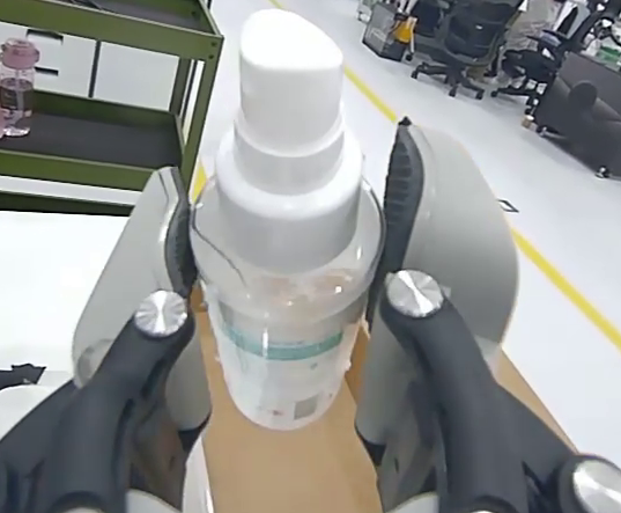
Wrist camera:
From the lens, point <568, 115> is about 332.0 cm away.
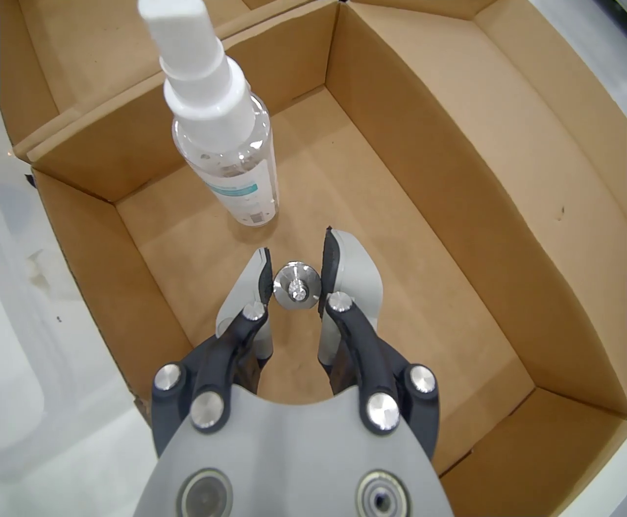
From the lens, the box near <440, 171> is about 15.0 cm away.
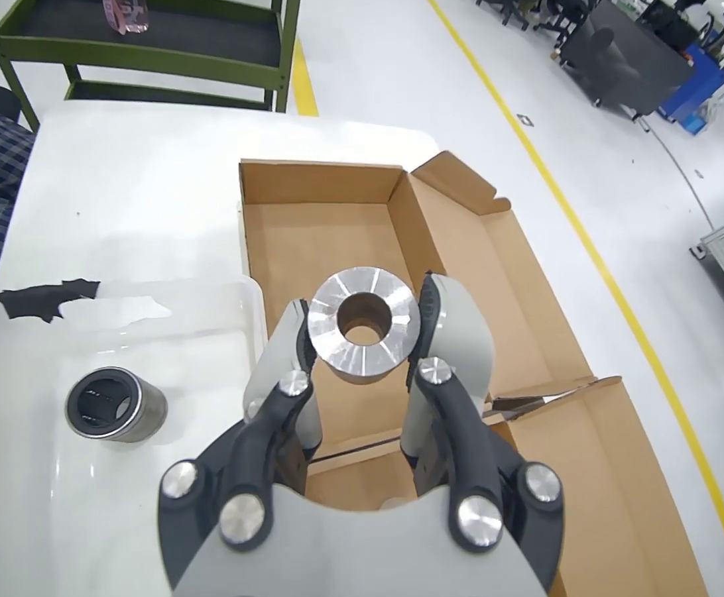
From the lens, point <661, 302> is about 146.5 cm away.
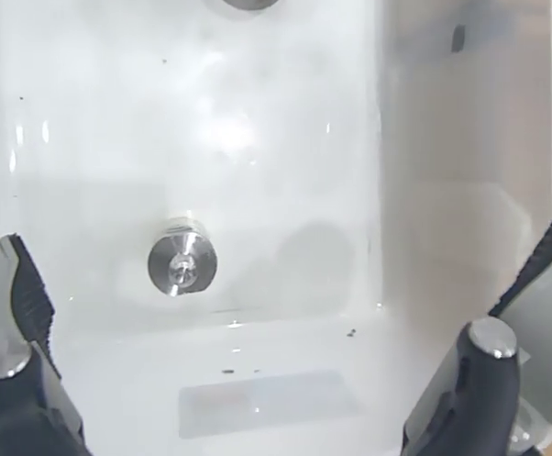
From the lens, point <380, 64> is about 20.5 cm away.
